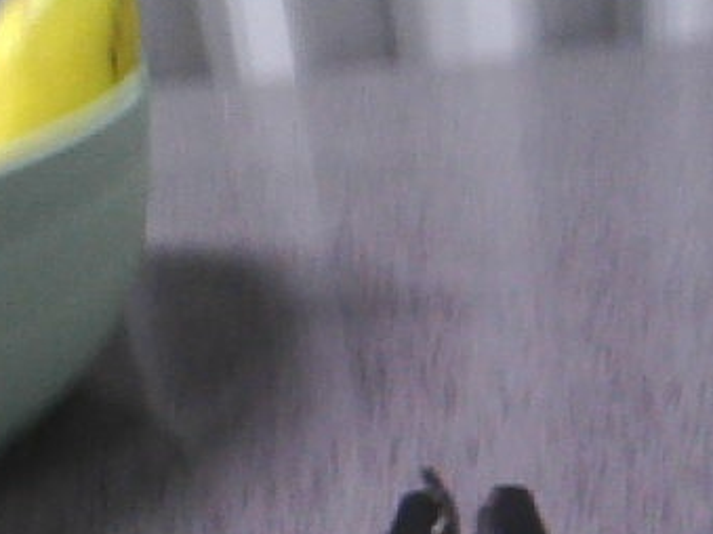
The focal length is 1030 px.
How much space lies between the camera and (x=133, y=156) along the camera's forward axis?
26.1cm

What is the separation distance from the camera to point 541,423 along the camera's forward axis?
26.8 cm

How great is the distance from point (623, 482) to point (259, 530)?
87mm

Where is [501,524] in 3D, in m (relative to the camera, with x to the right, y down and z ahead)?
(0.014, 0.025, 0.100)

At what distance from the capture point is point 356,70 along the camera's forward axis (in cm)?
66.0

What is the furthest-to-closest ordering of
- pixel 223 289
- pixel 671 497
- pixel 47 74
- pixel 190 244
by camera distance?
pixel 190 244, pixel 223 289, pixel 47 74, pixel 671 497

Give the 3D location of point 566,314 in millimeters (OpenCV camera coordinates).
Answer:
(66, 15, 320)

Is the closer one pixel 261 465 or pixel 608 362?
pixel 261 465

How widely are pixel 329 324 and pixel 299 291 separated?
0.03m

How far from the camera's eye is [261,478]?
26.4cm

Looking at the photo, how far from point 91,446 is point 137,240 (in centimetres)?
6.0

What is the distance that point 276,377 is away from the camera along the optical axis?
0.31m

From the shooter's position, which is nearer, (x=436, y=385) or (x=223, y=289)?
(x=436, y=385)

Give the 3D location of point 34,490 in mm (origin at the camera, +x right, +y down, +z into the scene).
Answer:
(-82, 58, 275)

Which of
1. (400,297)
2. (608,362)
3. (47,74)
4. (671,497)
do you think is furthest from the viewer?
(400,297)

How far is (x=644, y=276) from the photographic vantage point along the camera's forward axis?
337 millimetres

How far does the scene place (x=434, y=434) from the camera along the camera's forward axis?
0.27 m

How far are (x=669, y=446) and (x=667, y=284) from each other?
91 millimetres

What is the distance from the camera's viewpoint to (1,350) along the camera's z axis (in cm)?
23.4

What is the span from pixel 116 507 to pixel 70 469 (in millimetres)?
25

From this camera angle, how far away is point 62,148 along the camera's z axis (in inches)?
8.93

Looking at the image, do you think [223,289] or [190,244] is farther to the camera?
[190,244]
